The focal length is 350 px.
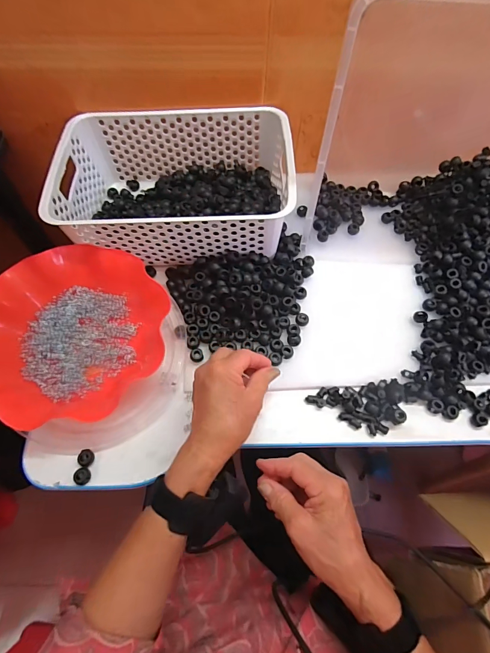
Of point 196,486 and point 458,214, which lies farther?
point 458,214

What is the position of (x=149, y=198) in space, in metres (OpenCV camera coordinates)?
(-0.151, -0.203, 0.550)

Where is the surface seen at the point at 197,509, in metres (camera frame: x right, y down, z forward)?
(-0.045, 0.175, 0.331)

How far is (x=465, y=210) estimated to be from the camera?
50.2 cm

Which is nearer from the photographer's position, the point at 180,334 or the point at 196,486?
the point at 196,486

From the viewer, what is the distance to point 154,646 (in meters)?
0.287

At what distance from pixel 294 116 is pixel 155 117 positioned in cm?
20.4

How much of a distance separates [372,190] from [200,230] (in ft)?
1.026

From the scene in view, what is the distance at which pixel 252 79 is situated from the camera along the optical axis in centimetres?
46.9

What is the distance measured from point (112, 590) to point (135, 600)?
0.071 ft

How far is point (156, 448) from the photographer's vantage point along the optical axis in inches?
16.14

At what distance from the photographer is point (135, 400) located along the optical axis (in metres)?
0.425

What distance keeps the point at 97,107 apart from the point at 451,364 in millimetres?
624

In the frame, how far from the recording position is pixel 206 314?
1.509 feet

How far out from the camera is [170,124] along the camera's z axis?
0.509 meters

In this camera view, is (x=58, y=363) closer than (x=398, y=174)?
Yes

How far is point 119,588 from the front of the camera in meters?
0.283

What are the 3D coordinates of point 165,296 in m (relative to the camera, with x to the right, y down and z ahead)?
(-0.098, -0.037, 0.428)

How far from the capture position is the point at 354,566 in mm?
297

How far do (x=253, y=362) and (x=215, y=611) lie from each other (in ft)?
0.943

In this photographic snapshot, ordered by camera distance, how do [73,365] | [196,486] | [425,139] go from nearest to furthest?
[196,486] < [73,365] < [425,139]

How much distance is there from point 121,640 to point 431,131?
0.705 meters

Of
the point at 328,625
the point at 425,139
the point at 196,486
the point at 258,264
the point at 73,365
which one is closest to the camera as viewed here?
the point at 196,486
